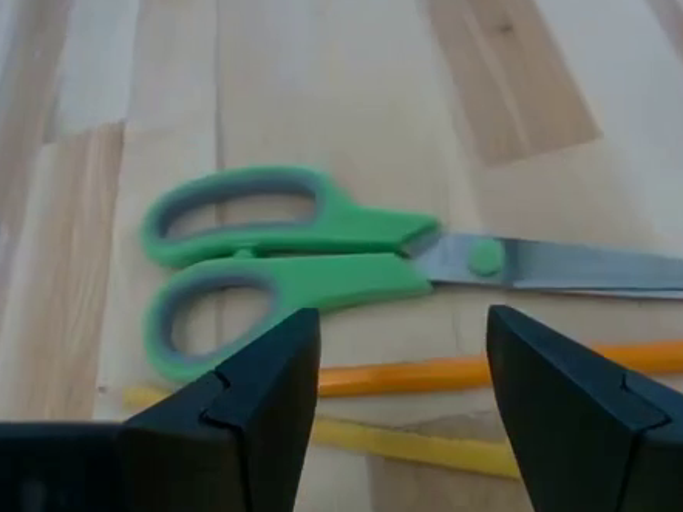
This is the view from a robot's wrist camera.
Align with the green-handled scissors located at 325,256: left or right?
Left.
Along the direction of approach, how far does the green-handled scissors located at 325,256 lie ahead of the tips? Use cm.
Approximately 5.4 centimeters.
